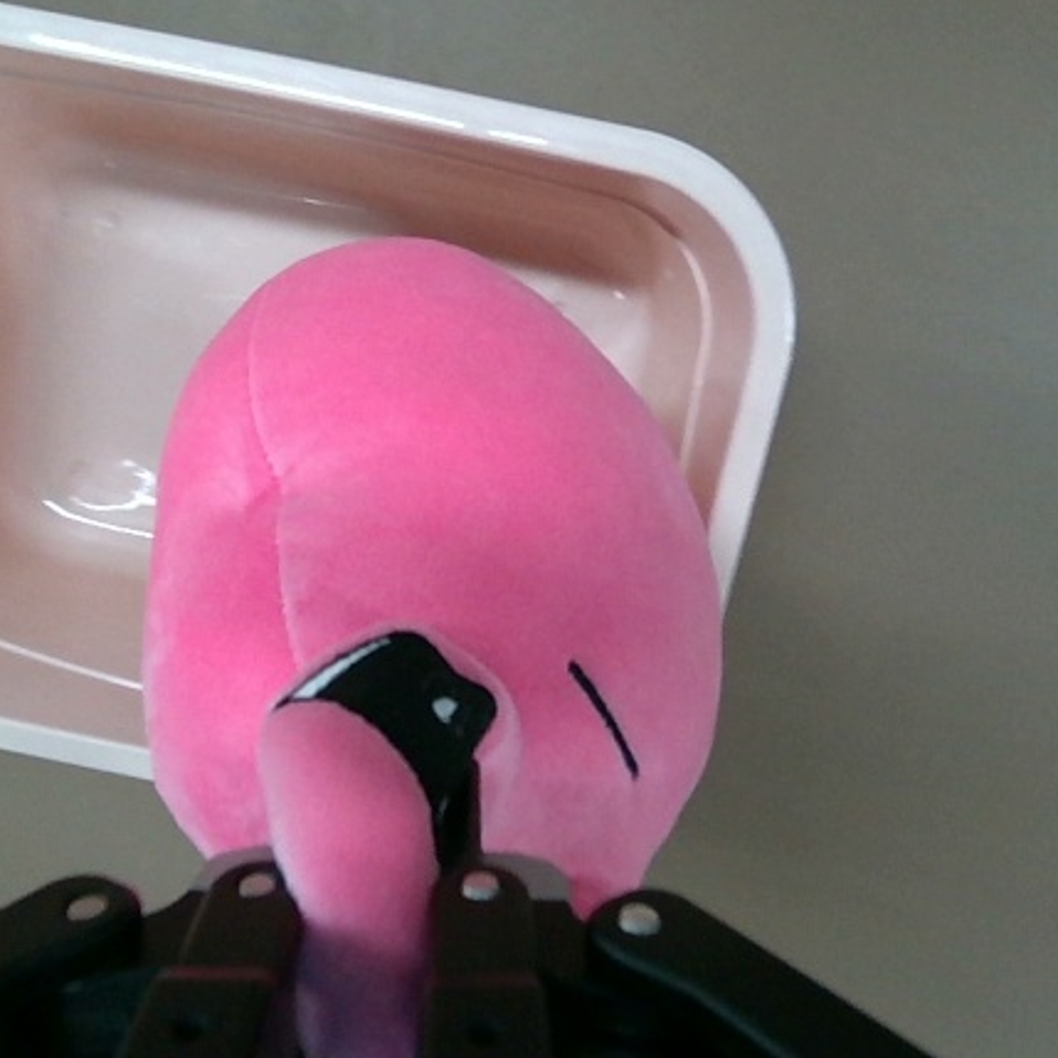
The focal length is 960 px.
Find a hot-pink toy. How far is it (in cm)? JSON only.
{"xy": [432, 558], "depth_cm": 18.2}
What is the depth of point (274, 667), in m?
0.176
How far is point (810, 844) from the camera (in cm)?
48.2
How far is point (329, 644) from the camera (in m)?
0.173
